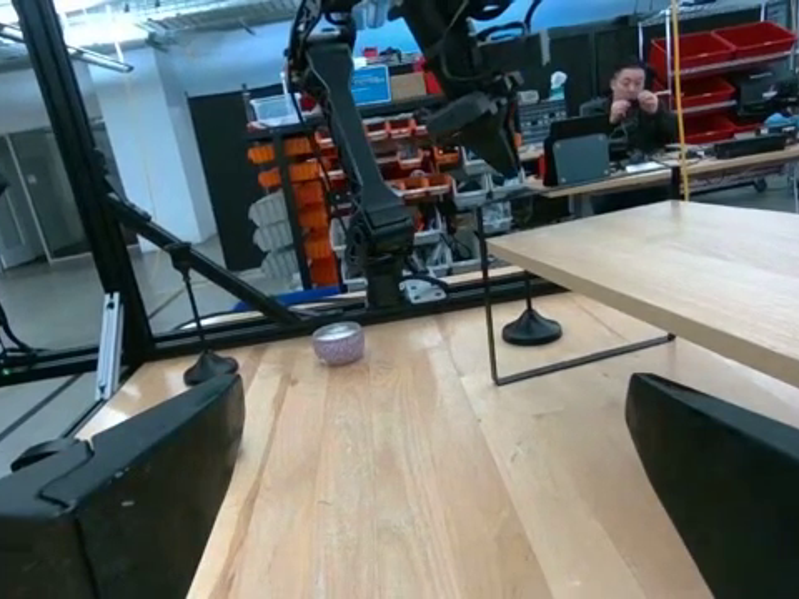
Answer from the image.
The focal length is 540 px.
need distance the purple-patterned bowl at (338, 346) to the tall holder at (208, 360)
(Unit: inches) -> Approx. 7.2 inches.
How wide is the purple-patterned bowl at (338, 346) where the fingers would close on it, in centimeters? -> Approx. 5.9 centimeters.
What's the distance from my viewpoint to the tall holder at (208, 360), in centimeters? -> Approx. 69.2 centimeters.
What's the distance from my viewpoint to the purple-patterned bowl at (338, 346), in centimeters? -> Approx. 63.4 centimeters.
